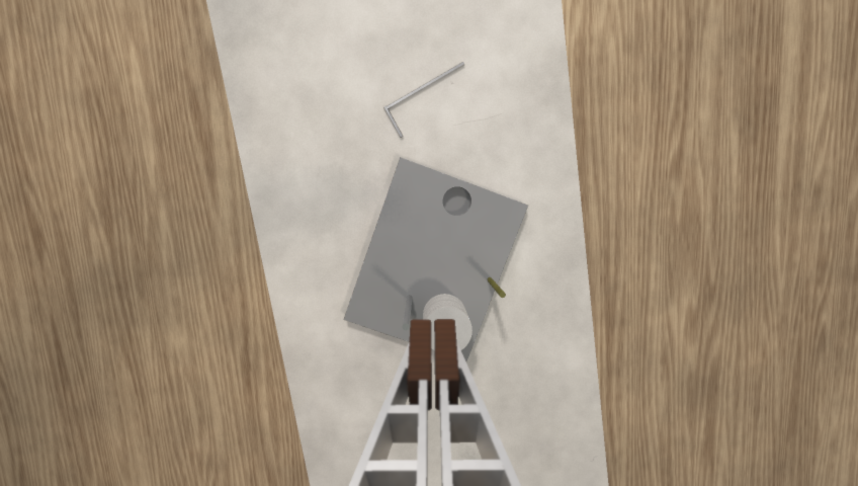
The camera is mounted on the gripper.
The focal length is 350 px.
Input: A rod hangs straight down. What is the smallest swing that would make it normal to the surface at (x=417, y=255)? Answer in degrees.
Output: 0°
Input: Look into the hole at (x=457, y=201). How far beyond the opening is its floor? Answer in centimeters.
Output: 0.9 centimetres
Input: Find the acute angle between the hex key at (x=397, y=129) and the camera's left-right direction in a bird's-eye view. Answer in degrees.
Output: 29°
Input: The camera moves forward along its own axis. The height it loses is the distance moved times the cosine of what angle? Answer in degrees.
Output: 7°
